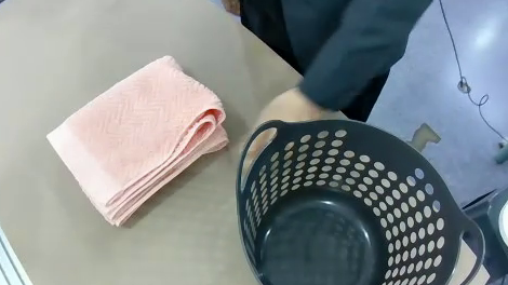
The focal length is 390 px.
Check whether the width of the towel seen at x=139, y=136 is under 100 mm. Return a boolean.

False

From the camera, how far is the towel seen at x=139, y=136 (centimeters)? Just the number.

59.6

